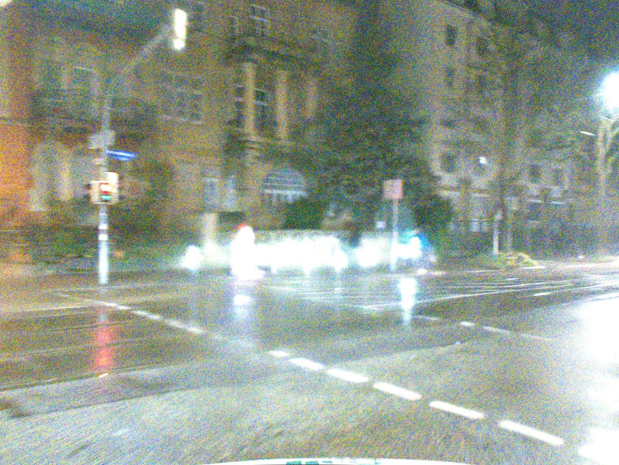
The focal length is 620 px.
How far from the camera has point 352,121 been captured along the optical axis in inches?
1128

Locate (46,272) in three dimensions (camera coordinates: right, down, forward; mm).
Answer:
(-8053, 1177, 19057)

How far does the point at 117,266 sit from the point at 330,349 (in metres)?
14.5

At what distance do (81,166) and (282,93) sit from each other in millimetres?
10329

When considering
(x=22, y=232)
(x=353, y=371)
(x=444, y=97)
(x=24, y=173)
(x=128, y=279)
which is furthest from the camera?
(x=444, y=97)

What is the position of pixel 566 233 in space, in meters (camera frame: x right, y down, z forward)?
(17.31, 0.04, 42.29)

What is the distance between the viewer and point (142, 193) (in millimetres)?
27610

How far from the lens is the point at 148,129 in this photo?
27883 millimetres

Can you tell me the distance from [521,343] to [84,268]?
50.0ft

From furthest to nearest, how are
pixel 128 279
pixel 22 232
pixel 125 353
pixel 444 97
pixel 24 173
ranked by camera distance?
pixel 444 97 → pixel 24 173 → pixel 22 232 → pixel 128 279 → pixel 125 353

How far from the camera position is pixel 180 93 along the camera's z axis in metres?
29.2

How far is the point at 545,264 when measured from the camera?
30231 millimetres

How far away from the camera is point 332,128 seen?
2866cm

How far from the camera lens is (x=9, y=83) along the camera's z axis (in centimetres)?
2377

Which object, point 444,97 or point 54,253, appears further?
point 444,97

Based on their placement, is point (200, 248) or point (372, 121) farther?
point (372, 121)

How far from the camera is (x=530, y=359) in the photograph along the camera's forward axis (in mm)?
7583

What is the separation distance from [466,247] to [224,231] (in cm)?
2141

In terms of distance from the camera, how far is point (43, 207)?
81.6 ft

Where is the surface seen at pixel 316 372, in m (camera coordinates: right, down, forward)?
(0.07, 1.48, 6.92)

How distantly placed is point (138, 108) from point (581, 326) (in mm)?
20116

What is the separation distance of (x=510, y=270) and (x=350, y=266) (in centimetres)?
826

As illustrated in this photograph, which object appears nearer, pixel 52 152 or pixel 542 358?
pixel 542 358
